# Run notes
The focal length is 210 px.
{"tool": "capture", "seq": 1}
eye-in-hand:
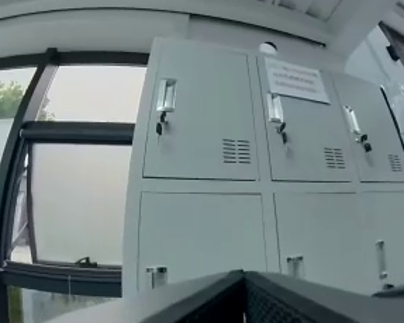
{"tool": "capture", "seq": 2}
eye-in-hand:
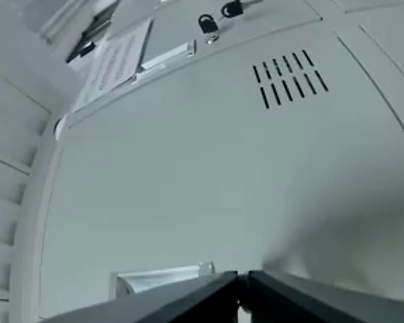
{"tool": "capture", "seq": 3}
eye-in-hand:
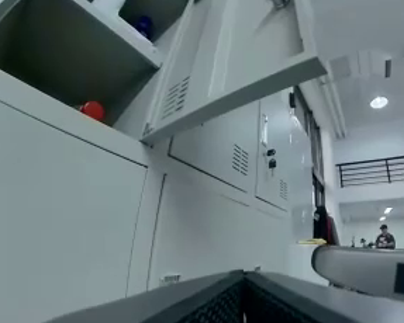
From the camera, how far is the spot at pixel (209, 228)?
roughly 38.5cm
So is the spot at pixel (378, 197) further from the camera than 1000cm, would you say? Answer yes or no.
no
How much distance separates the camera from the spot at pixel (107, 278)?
roughly 23.5cm
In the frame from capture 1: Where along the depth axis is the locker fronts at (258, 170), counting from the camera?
roughly 48.7cm
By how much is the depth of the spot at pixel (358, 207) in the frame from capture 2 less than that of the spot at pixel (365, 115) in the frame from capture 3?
494.1cm
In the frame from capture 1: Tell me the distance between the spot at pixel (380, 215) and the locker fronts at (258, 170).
roughly 41.2cm
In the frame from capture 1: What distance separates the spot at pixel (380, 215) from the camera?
roughly 47.9cm
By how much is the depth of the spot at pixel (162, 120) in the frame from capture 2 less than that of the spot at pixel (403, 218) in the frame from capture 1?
24.4cm
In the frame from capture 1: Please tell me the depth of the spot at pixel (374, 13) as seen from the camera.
roughly 102.4cm
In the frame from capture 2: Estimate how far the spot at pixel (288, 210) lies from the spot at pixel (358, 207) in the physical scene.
roughly 4.8cm
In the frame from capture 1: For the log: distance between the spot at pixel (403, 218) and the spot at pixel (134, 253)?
roughly 77.6cm
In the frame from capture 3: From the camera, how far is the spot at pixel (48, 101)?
roughly 21.4cm
